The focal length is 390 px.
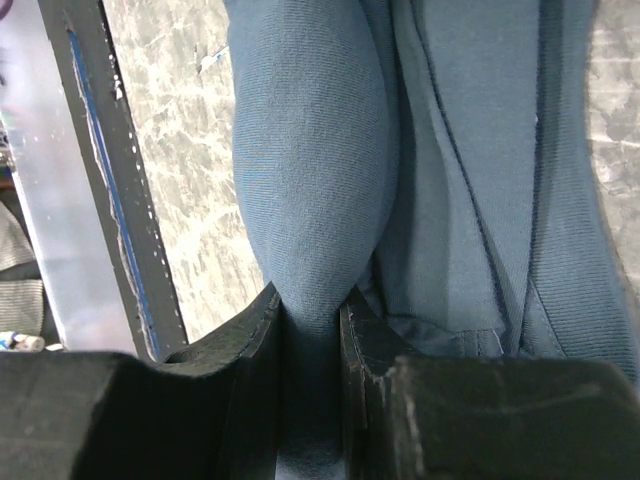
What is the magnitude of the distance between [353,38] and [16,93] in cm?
61.6

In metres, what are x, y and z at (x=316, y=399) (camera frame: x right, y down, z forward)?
(-0.003, 0.048, 0.117)

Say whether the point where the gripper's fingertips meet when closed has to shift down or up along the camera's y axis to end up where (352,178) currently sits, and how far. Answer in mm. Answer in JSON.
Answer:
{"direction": "up", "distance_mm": 35}

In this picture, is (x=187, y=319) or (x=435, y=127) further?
(x=187, y=319)

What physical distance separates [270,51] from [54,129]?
0.441 m

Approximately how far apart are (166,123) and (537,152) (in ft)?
0.759

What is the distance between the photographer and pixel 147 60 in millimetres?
262

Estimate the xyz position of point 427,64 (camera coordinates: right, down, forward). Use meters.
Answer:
(0.031, -0.054, 0.123)

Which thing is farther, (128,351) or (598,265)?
(128,351)

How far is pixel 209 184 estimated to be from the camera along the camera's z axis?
239mm

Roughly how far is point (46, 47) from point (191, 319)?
1.075 ft

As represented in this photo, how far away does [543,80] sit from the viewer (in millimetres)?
107

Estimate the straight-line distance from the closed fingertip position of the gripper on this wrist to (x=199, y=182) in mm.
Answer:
134

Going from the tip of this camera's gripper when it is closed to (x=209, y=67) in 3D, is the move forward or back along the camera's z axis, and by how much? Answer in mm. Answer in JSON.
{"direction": "forward", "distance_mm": 65}

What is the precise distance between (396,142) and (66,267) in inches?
22.54

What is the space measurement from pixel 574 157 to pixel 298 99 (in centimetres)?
7.7

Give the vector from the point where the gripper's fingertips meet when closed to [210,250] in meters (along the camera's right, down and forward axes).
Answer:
(-0.071, -0.010, 0.106)

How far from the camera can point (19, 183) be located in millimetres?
655

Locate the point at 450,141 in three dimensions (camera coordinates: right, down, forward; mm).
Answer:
(39, -30, 124)

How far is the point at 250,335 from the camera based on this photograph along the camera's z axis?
90 mm

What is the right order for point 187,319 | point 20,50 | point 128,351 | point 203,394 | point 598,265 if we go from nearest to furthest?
1. point 203,394
2. point 598,265
3. point 187,319
4. point 128,351
5. point 20,50

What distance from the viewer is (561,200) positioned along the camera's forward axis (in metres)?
0.110

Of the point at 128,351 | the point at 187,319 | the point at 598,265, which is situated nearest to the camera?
the point at 598,265

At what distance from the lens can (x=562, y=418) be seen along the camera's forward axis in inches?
1.19

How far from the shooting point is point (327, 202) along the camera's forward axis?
0.109 m

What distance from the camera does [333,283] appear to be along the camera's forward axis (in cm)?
11.4
